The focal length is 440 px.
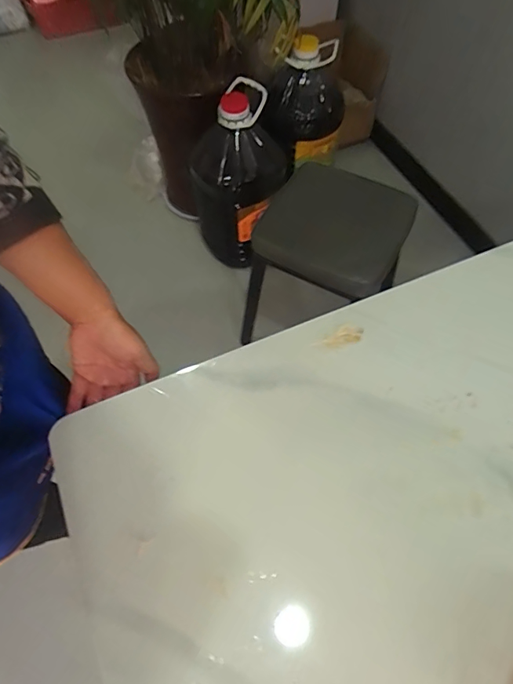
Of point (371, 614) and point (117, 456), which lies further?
point (117, 456)

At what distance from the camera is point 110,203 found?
1740 millimetres

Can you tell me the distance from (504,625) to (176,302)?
1534 mm

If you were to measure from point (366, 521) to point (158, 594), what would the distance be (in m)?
0.189

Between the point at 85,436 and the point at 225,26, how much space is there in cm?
108.8

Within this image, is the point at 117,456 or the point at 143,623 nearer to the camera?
the point at 143,623

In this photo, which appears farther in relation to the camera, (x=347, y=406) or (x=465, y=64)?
(x=465, y=64)

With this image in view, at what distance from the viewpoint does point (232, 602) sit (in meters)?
0.366

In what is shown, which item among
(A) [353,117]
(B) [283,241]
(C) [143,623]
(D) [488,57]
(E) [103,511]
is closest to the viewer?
(C) [143,623]

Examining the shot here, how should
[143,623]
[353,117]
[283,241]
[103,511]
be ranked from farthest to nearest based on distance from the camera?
1. [353,117]
2. [283,241]
3. [103,511]
4. [143,623]

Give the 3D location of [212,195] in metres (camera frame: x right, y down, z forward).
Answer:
(-0.124, -0.416, 1.252)

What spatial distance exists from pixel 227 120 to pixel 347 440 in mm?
958

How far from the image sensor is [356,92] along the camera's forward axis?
1571 mm

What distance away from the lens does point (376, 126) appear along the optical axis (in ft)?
5.527

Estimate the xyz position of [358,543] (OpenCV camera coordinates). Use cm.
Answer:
(9.0, 17.8, 38.9)

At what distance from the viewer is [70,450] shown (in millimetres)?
422

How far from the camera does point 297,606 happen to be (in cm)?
36.6

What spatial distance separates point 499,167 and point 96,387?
1.413 metres

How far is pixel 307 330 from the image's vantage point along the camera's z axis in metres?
0.482

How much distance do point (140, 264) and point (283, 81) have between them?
0.846 m

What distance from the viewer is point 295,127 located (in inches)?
52.27

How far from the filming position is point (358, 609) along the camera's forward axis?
36.5 cm

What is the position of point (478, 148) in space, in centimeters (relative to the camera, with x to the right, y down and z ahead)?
(69.2, -60.4, 137.6)
